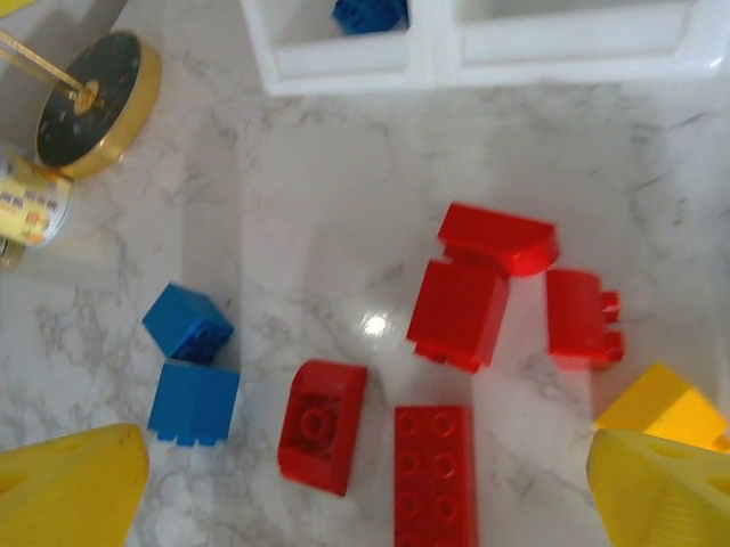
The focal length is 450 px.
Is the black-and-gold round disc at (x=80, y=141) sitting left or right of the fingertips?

Left

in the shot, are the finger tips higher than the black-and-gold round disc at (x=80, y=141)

No

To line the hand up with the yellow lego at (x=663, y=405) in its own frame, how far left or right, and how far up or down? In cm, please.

9.9 centimetres to the right, then 2.9 centimetres down

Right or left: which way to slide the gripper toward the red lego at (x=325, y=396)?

Left

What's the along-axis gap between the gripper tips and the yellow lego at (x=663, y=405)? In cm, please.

4.9 centimetres

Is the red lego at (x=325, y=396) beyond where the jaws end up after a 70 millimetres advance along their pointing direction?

Yes

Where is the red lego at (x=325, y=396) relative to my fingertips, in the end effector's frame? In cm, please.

2.1 centimetres to the left, then 7.0 centimetres down, then 10.3 centimetres forward

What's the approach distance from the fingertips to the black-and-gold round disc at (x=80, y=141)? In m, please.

0.351 metres

